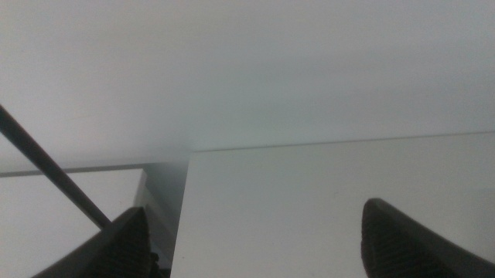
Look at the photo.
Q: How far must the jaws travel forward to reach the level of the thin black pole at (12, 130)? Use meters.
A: The axial distance from the jaws to the thin black pole at (12, 130) is 0.225 m.
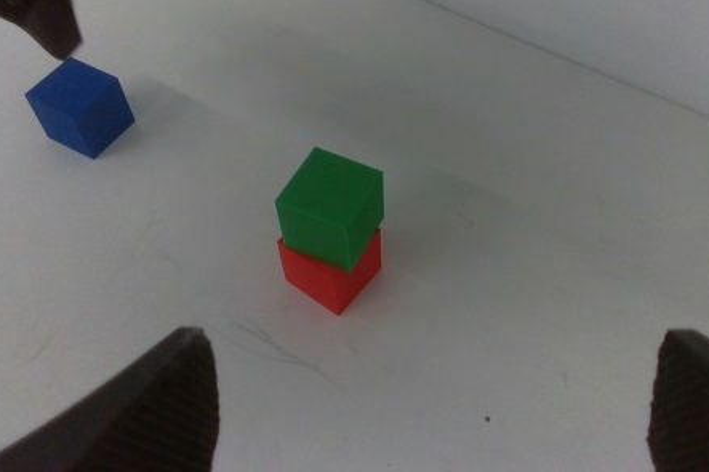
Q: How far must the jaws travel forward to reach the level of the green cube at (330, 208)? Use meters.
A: The axial distance from the jaws to the green cube at (330, 208) is 0.300 m.
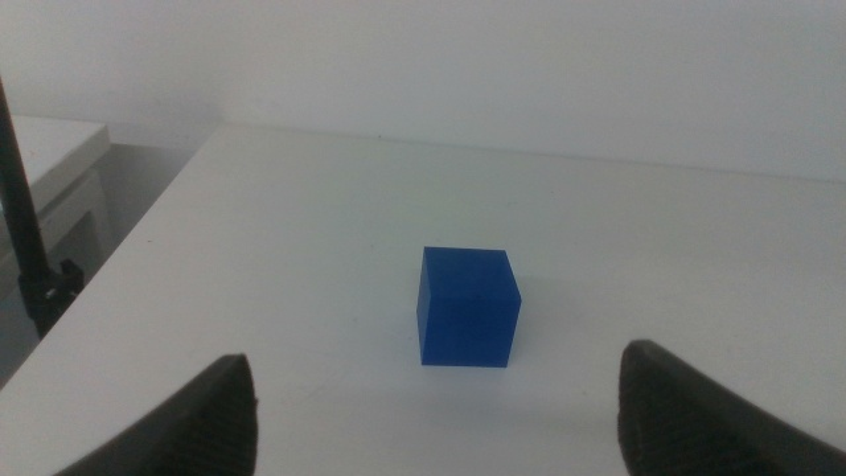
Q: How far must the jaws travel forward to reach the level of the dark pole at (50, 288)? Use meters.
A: The axial distance from the jaws to the dark pole at (50, 288) is 0.317 m.
